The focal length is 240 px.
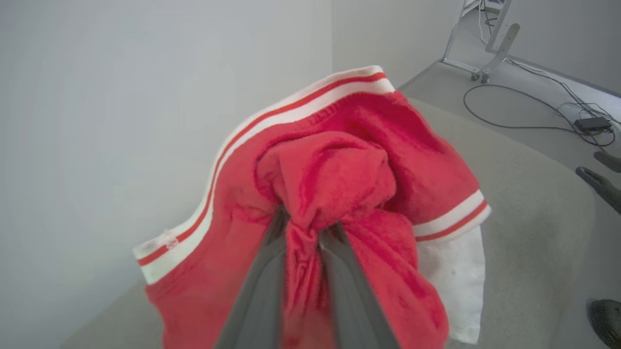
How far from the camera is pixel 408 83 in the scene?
1270mm

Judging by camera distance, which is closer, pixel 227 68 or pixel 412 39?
pixel 227 68

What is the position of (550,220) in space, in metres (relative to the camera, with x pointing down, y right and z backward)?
(0.092, 0.428, -0.399)

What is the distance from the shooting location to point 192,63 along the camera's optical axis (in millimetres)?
411

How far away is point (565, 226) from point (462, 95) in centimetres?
104.2

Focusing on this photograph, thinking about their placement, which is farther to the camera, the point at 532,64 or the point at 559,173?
the point at 532,64

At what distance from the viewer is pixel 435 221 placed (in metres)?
0.12

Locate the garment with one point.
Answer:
[349, 184]

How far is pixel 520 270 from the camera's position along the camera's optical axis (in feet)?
1.16

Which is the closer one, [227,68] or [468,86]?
[227,68]

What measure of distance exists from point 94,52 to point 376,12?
810 millimetres

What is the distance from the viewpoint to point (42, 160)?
32.7 cm

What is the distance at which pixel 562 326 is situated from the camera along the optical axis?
0.998 ft

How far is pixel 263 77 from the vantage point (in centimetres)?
53.2

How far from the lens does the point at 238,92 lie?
0.51 meters

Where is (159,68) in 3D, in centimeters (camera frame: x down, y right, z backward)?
(-16.2, -24.1, -37.9)

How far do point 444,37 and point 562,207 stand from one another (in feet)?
3.81
